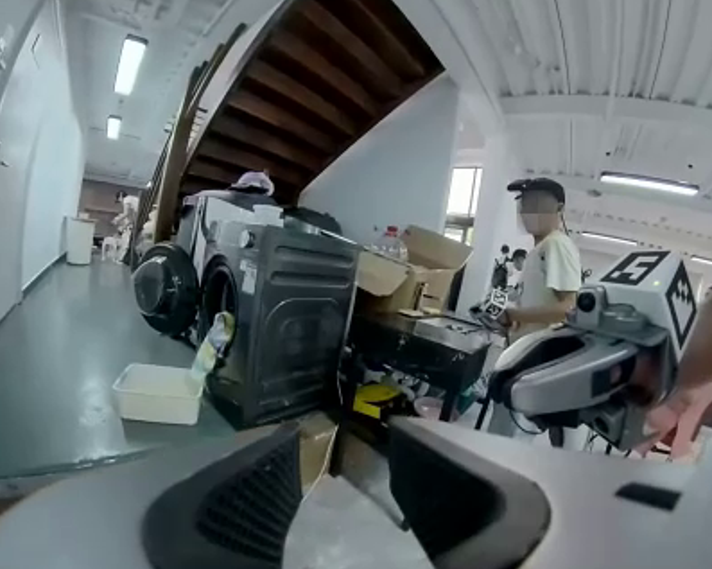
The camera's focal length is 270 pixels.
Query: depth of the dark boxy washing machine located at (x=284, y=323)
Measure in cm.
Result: ~102.6 cm
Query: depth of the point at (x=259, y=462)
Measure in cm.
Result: ~7.8 cm
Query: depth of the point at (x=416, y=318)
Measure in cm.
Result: ~134.5 cm
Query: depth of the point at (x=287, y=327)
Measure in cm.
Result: ~104.7 cm
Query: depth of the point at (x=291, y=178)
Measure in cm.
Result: ~280.3 cm
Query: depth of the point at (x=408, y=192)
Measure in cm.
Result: ~220.8 cm
